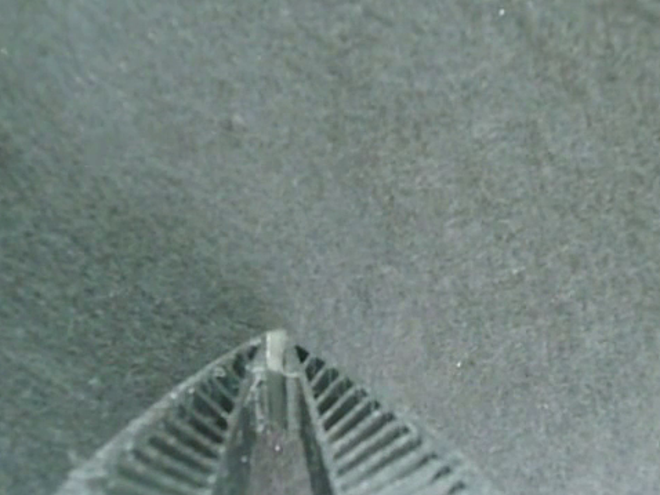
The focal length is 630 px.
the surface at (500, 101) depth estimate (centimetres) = 16.4
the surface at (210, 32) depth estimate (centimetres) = 14.7
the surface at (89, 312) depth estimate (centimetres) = 14.4
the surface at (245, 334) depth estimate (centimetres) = 15.1
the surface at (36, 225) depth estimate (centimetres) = 14.2
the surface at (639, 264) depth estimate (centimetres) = 17.5
